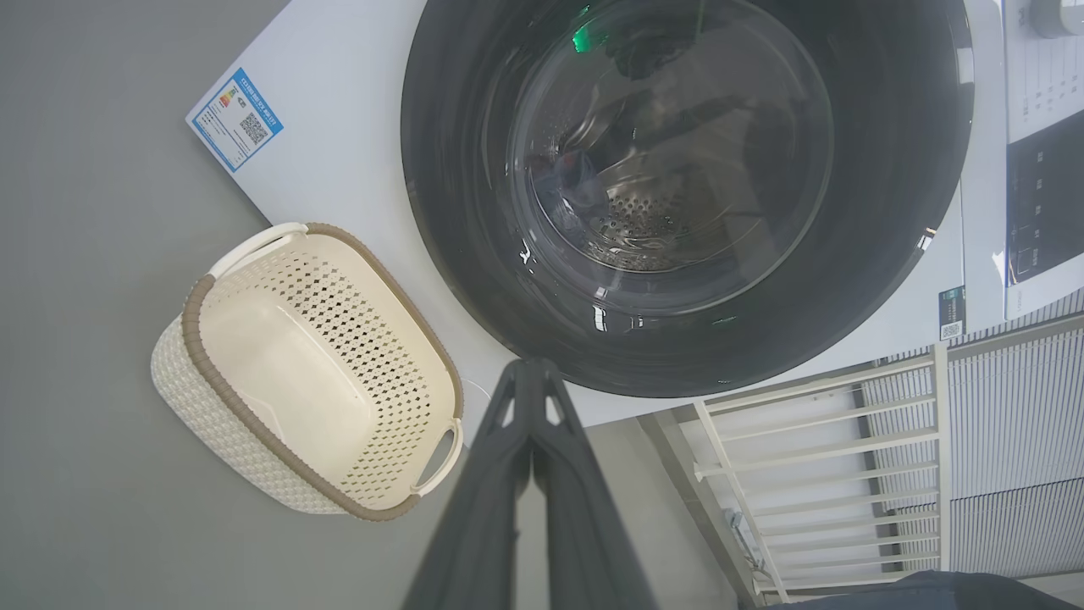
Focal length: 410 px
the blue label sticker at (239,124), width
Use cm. 7.0
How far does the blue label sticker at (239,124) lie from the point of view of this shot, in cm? 44.8
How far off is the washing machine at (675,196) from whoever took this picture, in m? 0.425
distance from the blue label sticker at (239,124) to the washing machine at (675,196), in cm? 48.2
